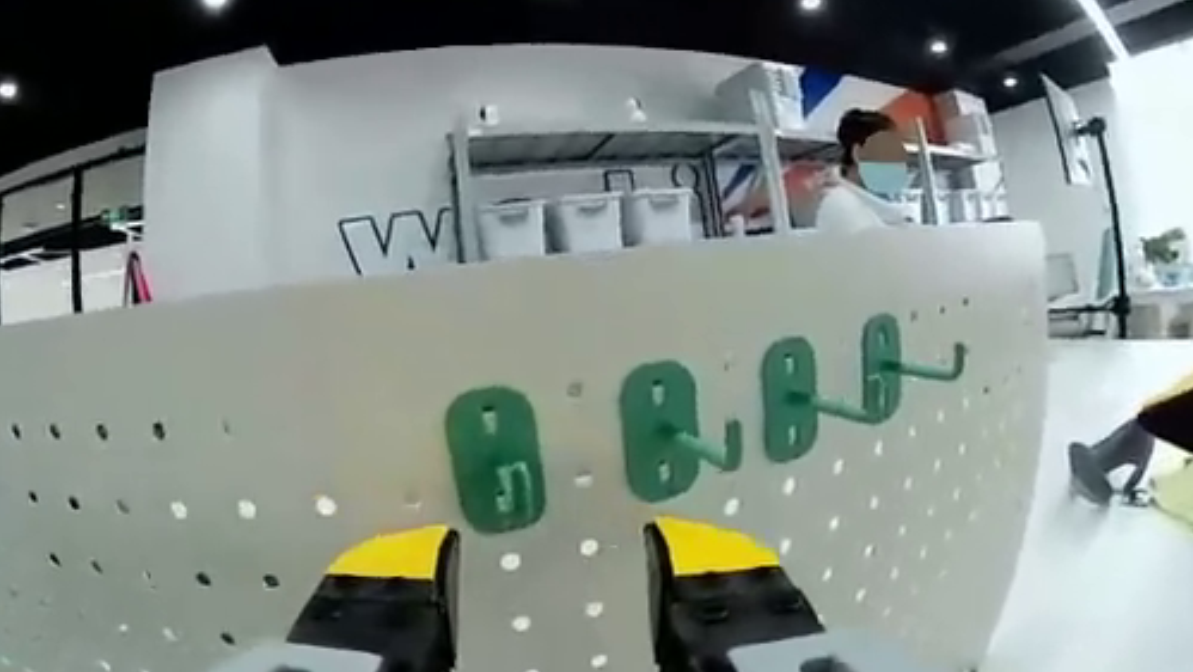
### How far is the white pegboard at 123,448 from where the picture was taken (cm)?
11.3 centimetres

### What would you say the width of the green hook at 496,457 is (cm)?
2.6 centimetres

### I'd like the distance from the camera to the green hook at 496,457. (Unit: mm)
138 millimetres

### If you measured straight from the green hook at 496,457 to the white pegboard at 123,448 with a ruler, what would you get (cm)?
12.2 centimetres

